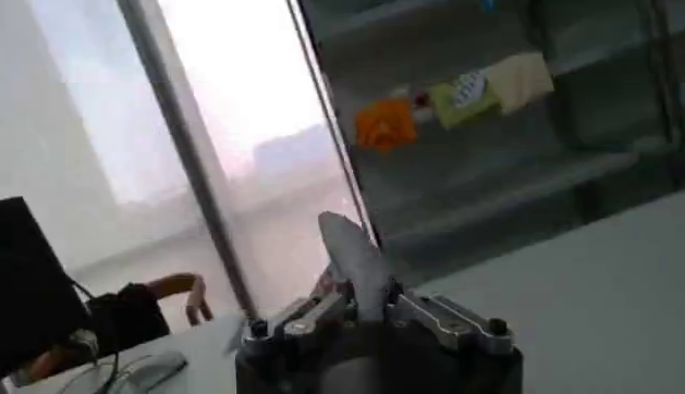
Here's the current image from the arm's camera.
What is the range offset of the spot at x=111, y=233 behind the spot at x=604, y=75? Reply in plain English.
By about 53 centimetres.
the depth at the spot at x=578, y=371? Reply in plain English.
Its depth is about 35 centimetres.
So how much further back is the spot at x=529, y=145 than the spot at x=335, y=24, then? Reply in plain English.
Roughly 40 centimetres.
